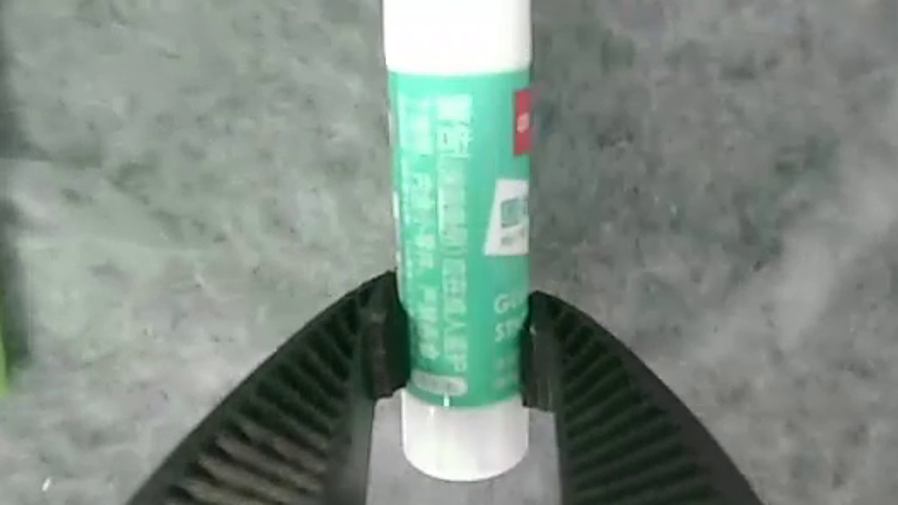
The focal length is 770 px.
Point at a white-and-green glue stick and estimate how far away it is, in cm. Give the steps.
Location: (456, 120)
Endpoints: (393, 187), (528, 185)
Size in pixels = √((528 - 393)² + (187 - 185)²) = 135 px
Real size ≈ 2.0 cm
Distance from the camera = focal length × real size / size in pixels = 770 × 2.0 / 135 = 11.4 cm
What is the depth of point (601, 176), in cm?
13.5
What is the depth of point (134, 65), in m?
0.13
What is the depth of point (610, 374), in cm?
10.9
